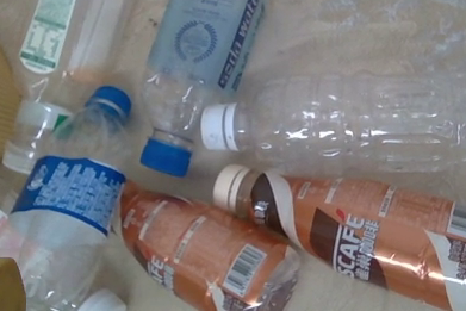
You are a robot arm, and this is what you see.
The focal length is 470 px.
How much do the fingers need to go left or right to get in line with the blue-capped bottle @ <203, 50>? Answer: left 3.5cm
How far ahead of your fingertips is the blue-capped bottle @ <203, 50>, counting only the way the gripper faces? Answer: approx. 21.8cm
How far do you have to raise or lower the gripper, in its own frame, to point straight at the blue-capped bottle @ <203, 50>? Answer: down 2.8cm
